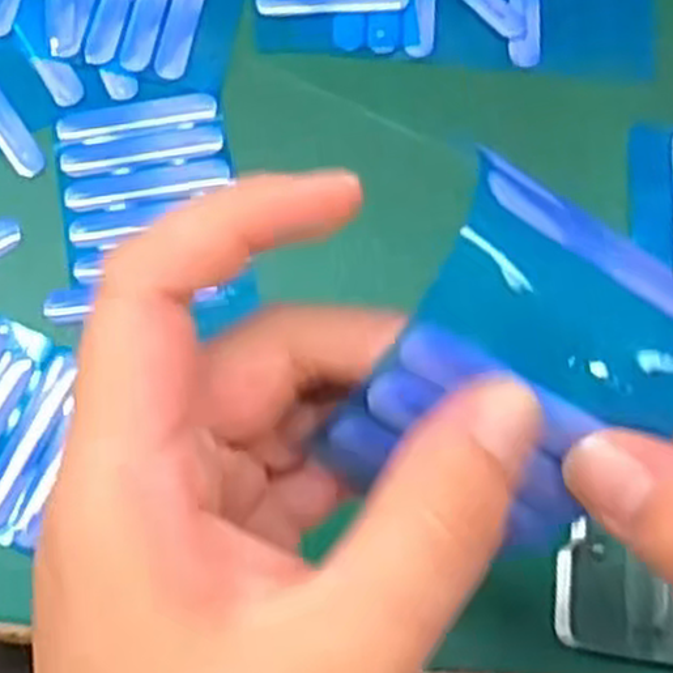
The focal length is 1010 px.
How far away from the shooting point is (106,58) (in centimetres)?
31.7

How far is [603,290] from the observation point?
19.2cm

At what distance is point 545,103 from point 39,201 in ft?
0.543

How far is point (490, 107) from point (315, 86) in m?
0.057

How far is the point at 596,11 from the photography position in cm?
33.4

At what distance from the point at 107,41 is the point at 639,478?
0.218m

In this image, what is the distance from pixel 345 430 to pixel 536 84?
0.181m

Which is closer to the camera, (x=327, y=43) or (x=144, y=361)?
(x=144, y=361)

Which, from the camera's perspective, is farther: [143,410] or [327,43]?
[327,43]

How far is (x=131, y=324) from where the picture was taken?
16.5 centimetres

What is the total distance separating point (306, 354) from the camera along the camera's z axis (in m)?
0.192

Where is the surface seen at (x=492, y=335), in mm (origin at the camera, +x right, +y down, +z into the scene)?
(28, -1, 187)

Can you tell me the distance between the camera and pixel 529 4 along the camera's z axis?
0.333 metres

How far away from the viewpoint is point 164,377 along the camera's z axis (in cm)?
16.6

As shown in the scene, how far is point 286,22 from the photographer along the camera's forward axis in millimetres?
324

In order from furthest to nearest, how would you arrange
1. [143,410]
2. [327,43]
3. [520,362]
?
[327,43] > [520,362] > [143,410]

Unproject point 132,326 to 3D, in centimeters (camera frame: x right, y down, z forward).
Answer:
(-3.3, -0.2, 16.5)

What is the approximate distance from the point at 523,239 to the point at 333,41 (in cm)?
16.2

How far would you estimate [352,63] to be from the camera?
323 millimetres

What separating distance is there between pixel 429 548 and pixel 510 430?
25 millimetres

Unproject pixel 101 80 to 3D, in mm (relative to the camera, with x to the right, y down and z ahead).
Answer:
(-77, -83, 315)

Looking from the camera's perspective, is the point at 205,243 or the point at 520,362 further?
the point at 520,362

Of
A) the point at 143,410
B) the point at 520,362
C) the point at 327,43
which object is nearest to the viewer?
the point at 143,410
